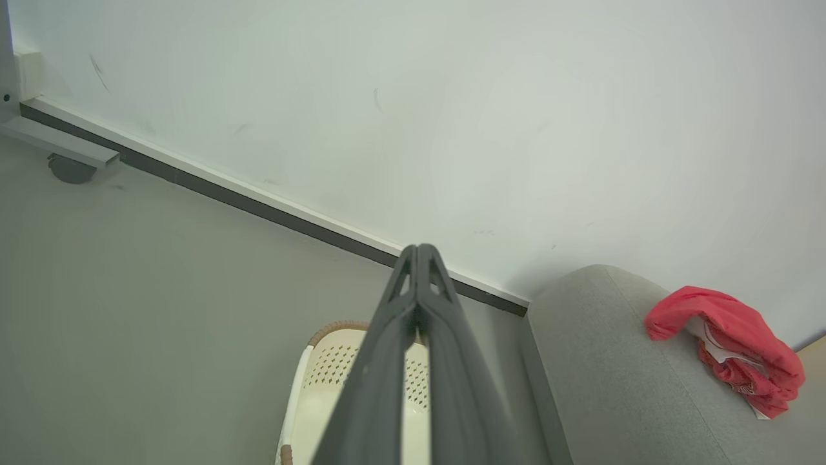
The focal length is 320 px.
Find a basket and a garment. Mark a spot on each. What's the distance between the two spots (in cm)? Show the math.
Basket: at (331, 351), depth ≈ 46.2 cm
Garment: at (761, 373), depth ≈ 43.7 cm
Gap in the image plane ≈ 64.2 cm
Depth gap = 46.2 − 43.7 = 2.5 cm
Distance = √(gap in the image plane² + depth gap²) = √(64.2² + 2.5²) = 64.2 cm
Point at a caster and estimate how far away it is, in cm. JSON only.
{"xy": [73, 172], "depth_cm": 50.4}
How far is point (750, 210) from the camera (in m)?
0.732
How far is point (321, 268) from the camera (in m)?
0.688
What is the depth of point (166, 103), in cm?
54.2
